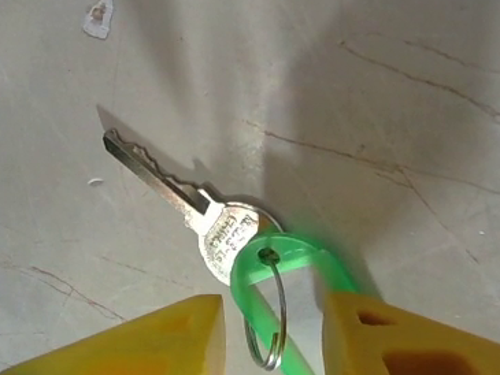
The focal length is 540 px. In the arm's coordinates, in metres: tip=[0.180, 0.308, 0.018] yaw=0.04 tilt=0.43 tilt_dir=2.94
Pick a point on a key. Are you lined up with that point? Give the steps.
Key: at (192, 201)
Spot straight below the gripper: (289, 295)
Offset right in the image ≈ -0.020 m
Offset up in the image ≈ 0.016 m
Image right, in the arm's axes = (cos(yaw), sin(yaw)) = (cos(0.04), sin(0.04)) = (0.999, 0.040)
Image up, in the arm's axes = (-sin(yaw), cos(yaw)) = (-0.040, 0.999)
Move = offset right × image right + offset up × image up = -0.020 × (0.999, 0.040) + 0.016 × (-0.040, 0.999) = (-0.021, 0.015) m
Target = tip + move = (0.180, 0.308) + (-0.021, 0.015) = (0.159, 0.323) m
Distance to move = √((-0.021)² + 0.015²) = 0.026 m
Lined up (within 0.02 m)? 0.026 ≥ 0.02, so no
